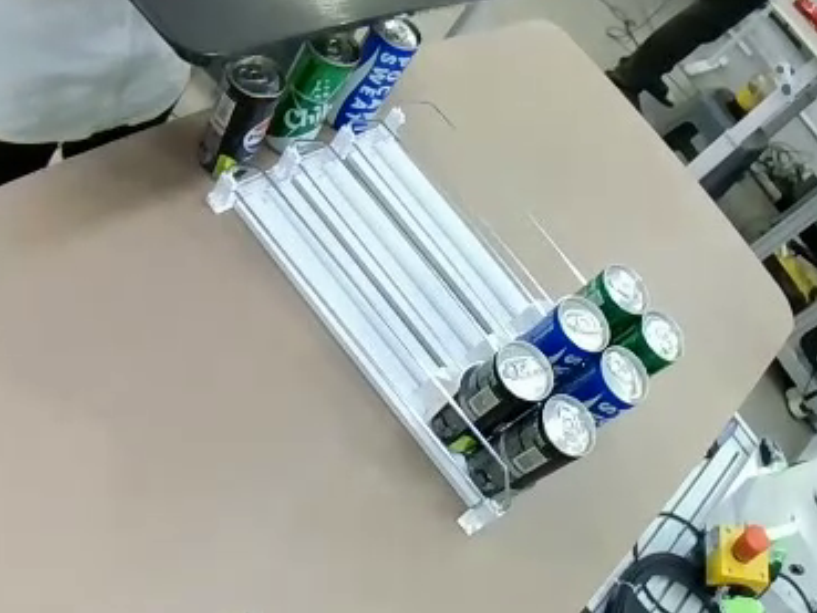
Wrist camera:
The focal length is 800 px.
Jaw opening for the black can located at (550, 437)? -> Around 4.9 cm
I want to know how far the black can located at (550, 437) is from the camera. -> Around 60.0 cm
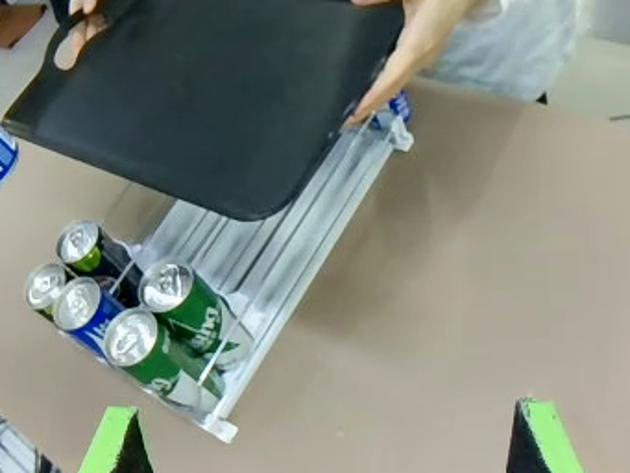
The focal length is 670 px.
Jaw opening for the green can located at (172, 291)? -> Around 4.8 cm
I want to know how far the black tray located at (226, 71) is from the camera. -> Around 61.0 cm
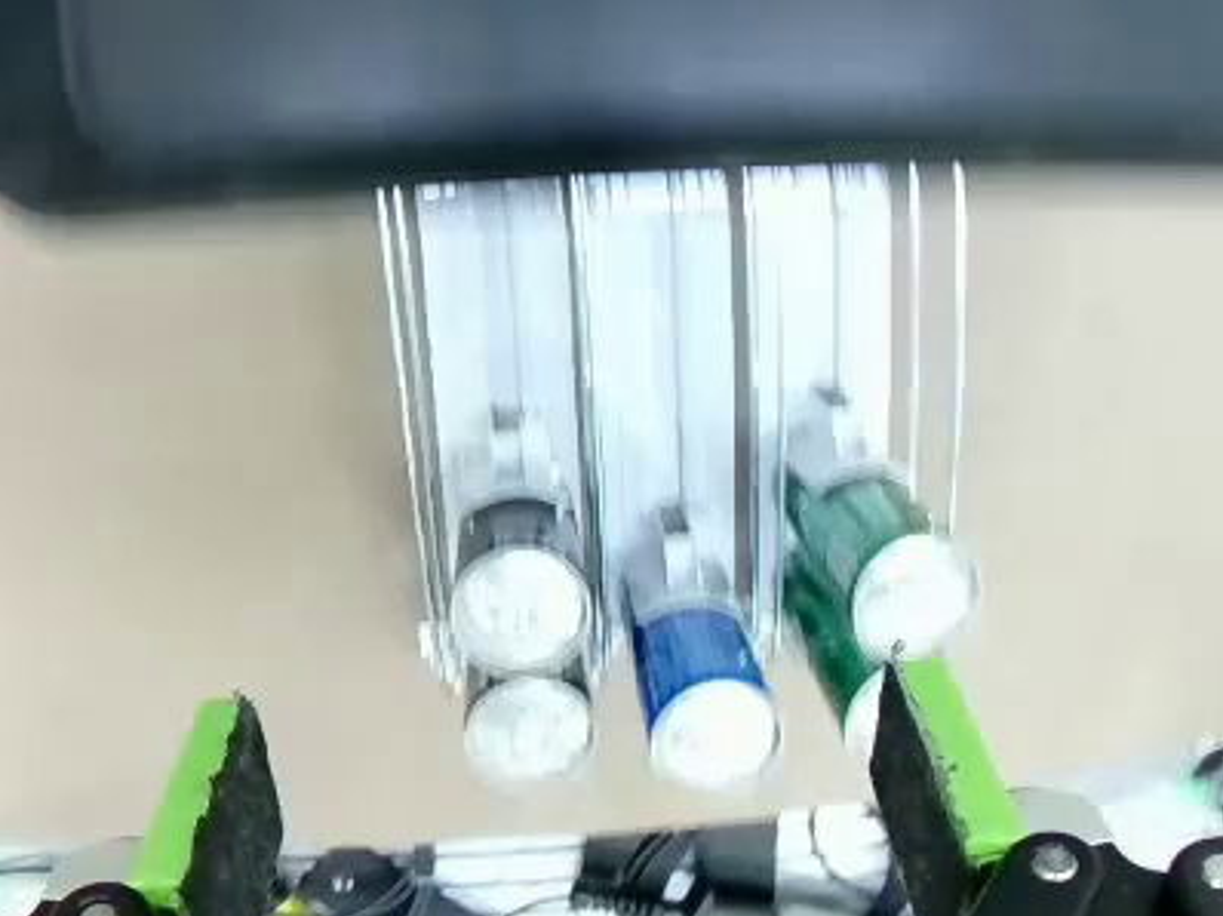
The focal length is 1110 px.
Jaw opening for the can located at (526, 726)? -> Around 5.0 cm
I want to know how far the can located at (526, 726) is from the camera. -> Around 42.1 cm
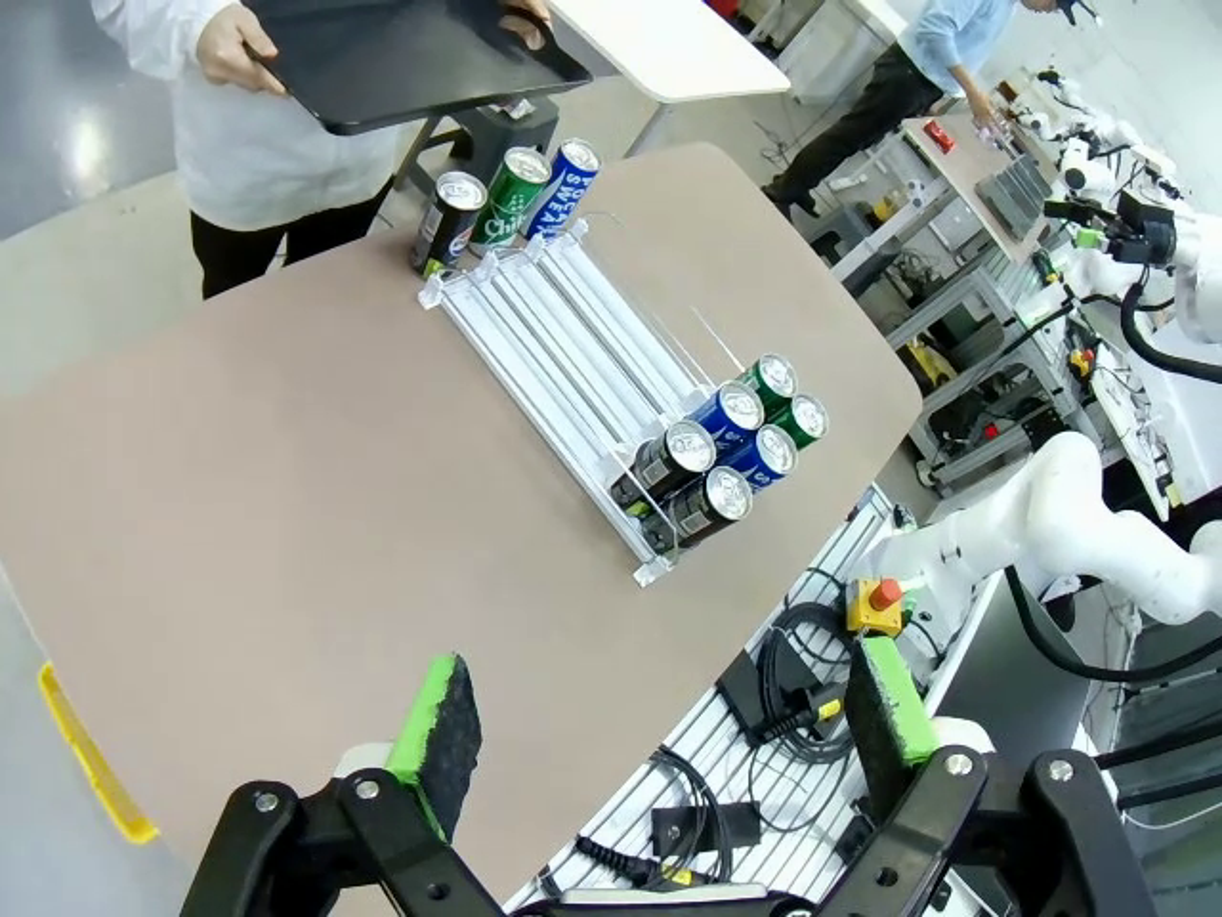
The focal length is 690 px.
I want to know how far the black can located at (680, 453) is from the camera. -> Around 60.6 cm
